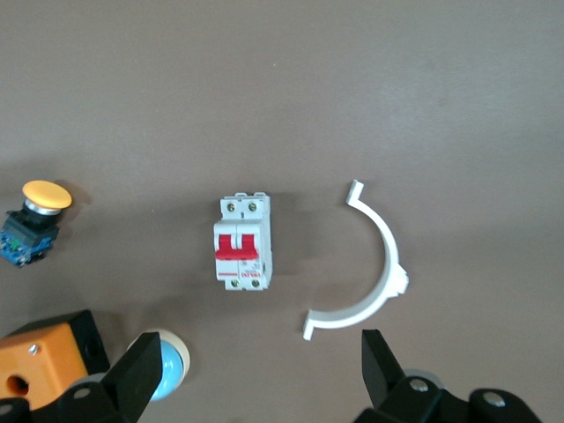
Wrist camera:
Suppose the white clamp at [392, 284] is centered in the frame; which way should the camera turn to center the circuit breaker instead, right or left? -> Left.
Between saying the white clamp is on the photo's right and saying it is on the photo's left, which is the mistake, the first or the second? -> The second.
